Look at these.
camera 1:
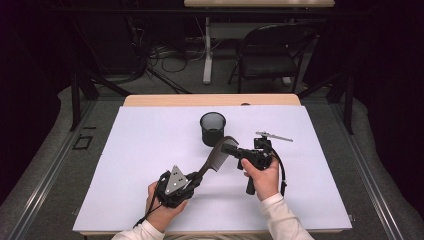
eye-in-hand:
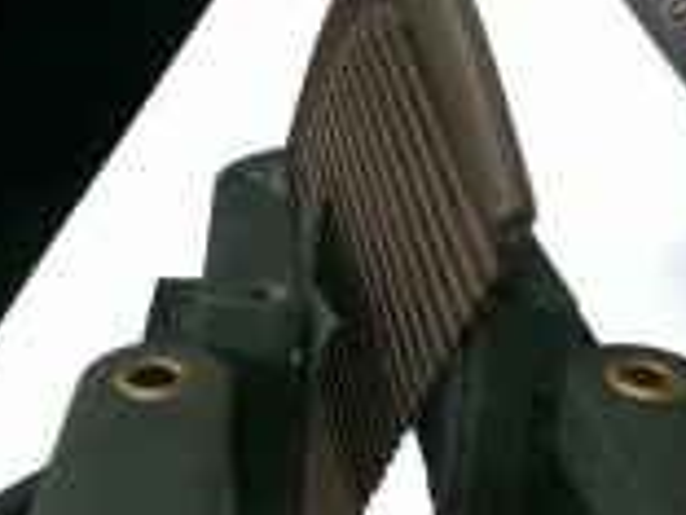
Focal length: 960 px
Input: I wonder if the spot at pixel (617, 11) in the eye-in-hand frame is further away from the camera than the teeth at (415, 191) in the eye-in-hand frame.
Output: Yes.
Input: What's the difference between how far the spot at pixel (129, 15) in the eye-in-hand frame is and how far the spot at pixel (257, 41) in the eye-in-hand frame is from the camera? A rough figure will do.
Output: 85 cm.
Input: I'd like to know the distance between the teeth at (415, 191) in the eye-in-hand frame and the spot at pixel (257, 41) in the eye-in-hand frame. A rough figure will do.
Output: 43 cm.
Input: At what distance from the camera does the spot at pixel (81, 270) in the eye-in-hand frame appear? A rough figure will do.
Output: 49 cm.
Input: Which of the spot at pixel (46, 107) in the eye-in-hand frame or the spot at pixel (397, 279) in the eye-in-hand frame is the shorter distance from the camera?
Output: The spot at pixel (397, 279) in the eye-in-hand frame.
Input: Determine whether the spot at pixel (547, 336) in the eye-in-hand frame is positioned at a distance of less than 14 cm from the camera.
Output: Yes.
